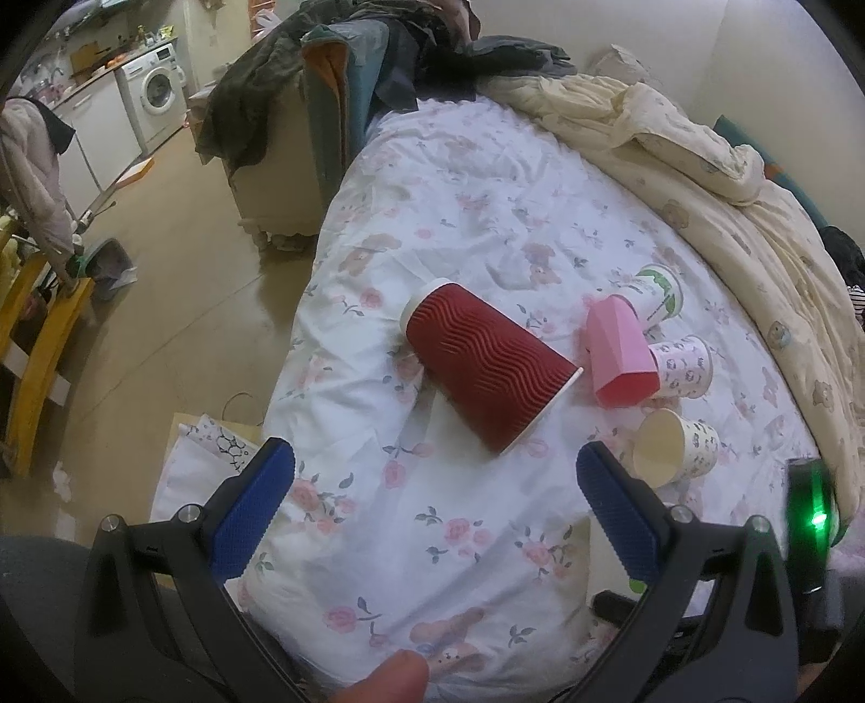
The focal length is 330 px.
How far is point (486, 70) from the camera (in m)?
0.663
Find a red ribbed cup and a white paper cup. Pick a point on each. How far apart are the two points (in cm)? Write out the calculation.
Red ribbed cup: at (497, 372), depth ≈ 21.1 cm
White paper cup: at (674, 448), depth ≈ 21.4 cm
Offset in the image plane ≈ 17.3 cm
Depth offset = 21.4 - 21.1 = 0.3 cm
Total distance = sqrt(offset in the image plane^2 + depth offset^2) = sqrt(17.3^2 + 0.3^2) = 17.3 cm
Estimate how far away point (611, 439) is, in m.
0.269
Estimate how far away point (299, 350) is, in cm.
27.9
